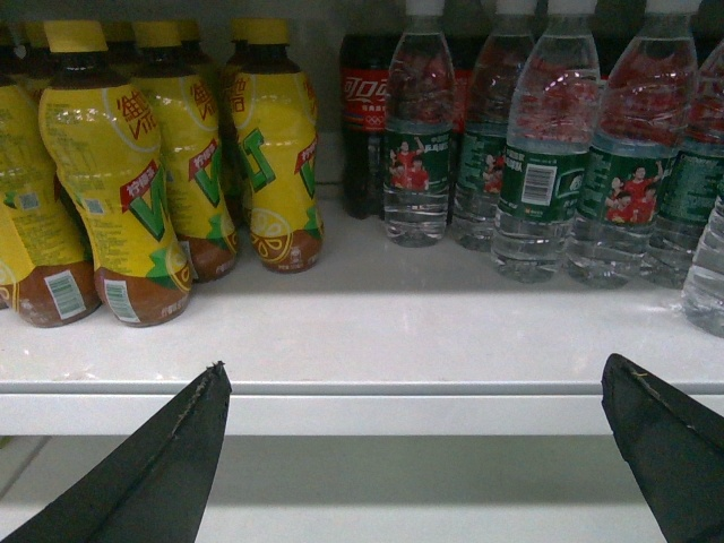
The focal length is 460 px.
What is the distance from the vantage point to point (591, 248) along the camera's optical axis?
38.2 centimetres

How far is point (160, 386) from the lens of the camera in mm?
295

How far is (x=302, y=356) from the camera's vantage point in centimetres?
31.8

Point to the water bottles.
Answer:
(554, 157)

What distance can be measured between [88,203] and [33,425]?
150 millimetres

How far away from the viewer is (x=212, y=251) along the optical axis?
1.270ft

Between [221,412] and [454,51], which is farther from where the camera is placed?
[454,51]

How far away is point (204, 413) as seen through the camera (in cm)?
8.4

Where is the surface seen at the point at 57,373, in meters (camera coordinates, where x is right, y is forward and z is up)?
(-0.212, 0.301, -0.061)

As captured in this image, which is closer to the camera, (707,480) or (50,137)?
(707,480)

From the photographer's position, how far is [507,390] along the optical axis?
29.7 cm

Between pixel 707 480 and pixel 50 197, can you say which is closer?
pixel 707 480

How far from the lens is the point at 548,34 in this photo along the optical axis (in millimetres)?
326

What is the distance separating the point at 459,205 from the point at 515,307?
0.127m

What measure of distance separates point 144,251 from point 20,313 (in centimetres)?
11.2

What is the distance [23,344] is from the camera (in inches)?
12.83

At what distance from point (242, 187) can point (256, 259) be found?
0.236 feet

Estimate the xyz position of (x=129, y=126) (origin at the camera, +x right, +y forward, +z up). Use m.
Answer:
(-0.149, 0.275, 0.097)
